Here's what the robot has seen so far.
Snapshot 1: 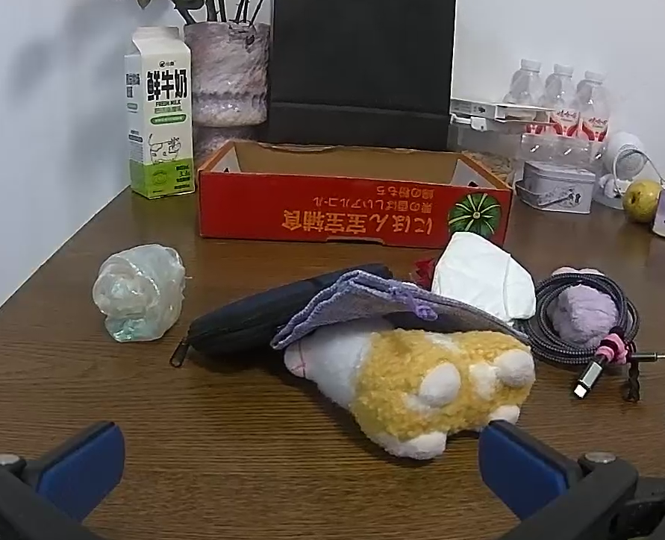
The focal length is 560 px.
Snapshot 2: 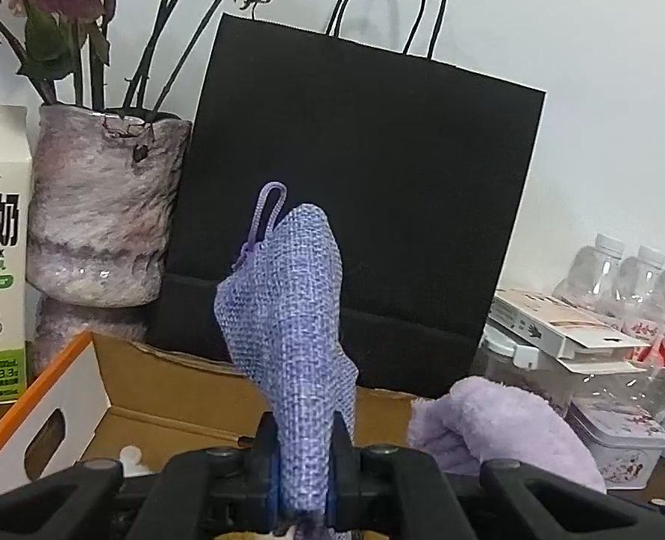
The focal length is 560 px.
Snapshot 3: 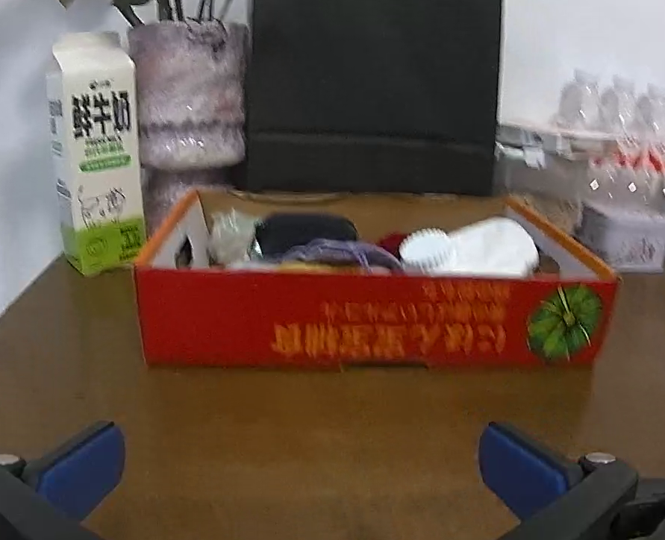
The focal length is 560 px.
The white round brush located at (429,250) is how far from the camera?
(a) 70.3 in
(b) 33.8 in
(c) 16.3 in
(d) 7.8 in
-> c
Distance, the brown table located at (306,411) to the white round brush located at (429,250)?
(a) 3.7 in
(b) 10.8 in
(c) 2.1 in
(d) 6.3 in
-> d
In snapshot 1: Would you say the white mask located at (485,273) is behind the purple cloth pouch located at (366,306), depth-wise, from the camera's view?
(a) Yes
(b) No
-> a
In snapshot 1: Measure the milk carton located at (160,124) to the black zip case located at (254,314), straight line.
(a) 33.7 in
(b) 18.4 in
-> b
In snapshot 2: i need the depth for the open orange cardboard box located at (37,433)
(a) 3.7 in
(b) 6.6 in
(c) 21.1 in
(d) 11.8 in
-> d
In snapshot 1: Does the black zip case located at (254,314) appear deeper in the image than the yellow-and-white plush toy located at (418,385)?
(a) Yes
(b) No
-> a
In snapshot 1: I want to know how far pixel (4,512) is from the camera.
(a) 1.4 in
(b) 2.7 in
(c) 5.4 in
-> b
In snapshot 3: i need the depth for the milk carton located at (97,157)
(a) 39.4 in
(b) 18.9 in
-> b
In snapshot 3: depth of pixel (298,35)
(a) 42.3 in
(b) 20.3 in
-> b
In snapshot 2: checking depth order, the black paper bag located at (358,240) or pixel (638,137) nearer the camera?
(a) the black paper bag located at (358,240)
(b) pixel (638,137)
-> a
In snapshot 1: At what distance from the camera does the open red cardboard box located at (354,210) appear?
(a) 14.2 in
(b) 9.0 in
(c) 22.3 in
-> c
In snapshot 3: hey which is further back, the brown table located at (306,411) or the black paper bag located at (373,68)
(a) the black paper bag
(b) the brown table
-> a
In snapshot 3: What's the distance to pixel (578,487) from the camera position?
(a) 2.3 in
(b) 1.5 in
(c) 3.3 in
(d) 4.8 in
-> c
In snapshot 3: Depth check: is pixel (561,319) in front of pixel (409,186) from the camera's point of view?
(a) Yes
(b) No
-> a
